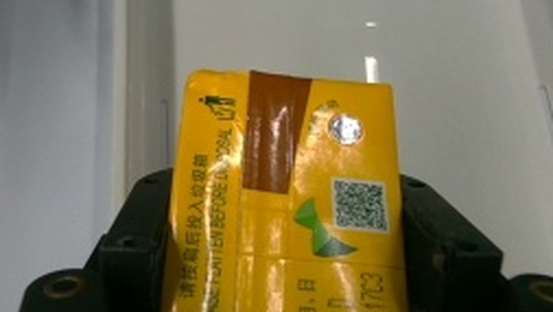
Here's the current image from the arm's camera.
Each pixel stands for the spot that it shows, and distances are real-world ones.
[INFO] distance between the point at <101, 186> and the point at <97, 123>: 0.030 m
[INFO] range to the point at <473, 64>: 0.228 m
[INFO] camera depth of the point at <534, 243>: 0.204 m
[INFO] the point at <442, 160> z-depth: 0.212 m
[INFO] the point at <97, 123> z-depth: 0.205 m
